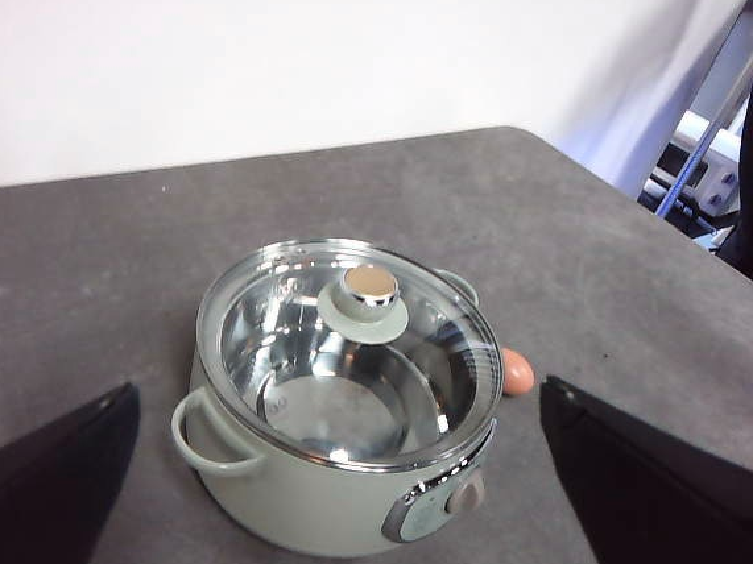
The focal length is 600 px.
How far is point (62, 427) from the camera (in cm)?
10.6
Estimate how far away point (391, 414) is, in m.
0.551
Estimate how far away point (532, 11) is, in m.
1.056
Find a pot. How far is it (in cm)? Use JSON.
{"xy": [303, 497], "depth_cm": 39.5}
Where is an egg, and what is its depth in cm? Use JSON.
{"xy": [517, 370], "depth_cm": 62.0}
